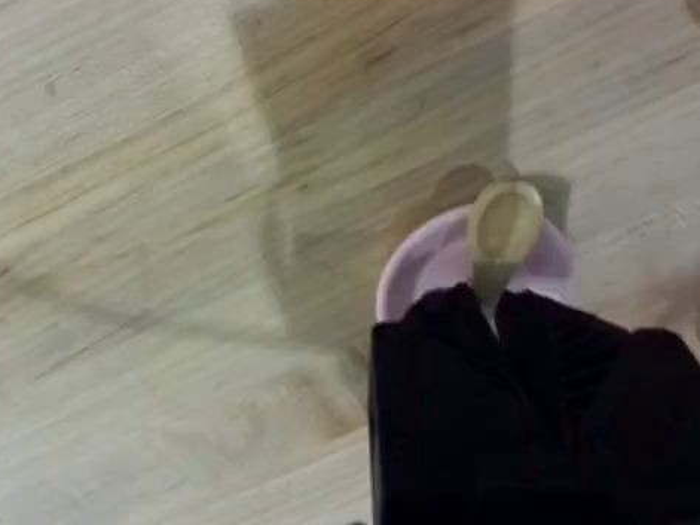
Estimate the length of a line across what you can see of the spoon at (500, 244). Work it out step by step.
Real span: about 2.4 cm
Edge pixels: (470, 244), (535, 244)
Span in the image = 535 - 470 = 65 px
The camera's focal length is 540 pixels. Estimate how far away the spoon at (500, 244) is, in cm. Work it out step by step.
Distance = focal length * real span / span in the image = 540 * 2.4 / 65 = 19.9 cm
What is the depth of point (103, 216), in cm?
18.5
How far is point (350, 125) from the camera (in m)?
0.184
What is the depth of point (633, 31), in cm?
18.4
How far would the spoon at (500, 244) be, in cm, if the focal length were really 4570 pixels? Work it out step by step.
Distance = focal length * real span / span in the image = 4570 * 2.4 / 65 = 168.7 cm
